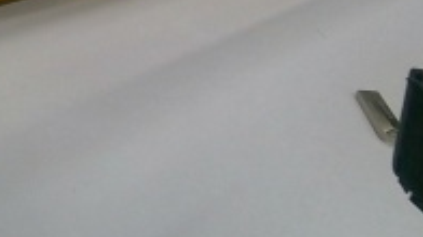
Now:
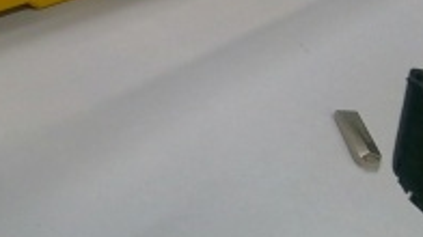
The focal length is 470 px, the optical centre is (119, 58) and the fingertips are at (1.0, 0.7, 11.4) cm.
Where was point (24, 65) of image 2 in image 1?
[48, 44]
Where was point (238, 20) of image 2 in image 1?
[255, 8]
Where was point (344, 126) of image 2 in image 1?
[366, 104]
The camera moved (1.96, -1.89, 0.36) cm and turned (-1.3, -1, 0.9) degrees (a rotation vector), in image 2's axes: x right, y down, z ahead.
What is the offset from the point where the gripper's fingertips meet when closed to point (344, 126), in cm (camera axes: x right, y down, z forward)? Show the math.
In image 1: (366, 104)
Lens distortion: small
Corrected for the turn = (366, 104) rotated by (1.3, 1, -0.9) degrees = (377, 90)
Parallax in y = 90 - 126 = -36 px
Pixels from centre = 90 - 58 = 32 px
Depth = (focal length · move down - pixels from centre · move ahead) / parallax = (470 · (-1.89) - 32 · 0.36) / (-36) = (-888.3 - 11.52) / (-36) = -899.82 / (-36) = 25.0 cm
Right of the camera = (x - centre x) · depth / focal length = (344 - 119) · 25.0 / 470 = 12.0 cm
Down from the camera = (y - centre y) · depth / focal length = (126 - 58) · 25.0 / 470 = 3.6 cm
From the fingertips = (right, down, depth) - fingertips = (12.0, 3.6, 25.0) - (1.0, 0.7, 11.4) = (11.0, 2.9, 13.6) cm
Between the fingers? no
